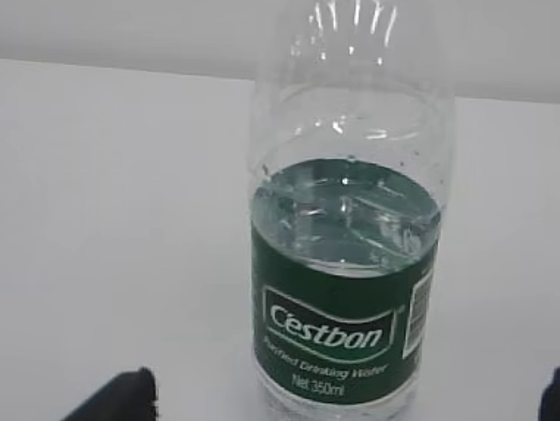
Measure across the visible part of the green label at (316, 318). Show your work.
True size ≈ 5.4 cm
Endpoints: (254, 313), (424, 328)
Size in the image = √((424 − 254)² + (328 − 313)²) = 171 px
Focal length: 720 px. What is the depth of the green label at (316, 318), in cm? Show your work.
Depth = focal length × true size ÷ size in the image = 720 × 5.4 ÷ 171 = 22.7 cm
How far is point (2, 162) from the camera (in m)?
0.38
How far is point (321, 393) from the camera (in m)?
0.23
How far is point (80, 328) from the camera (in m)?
0.29
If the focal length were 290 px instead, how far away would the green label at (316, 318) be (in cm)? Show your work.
Depth = focal length × true size ÷ size in the image = 290 × 5.4 ÷ 171 = 9.2 cm
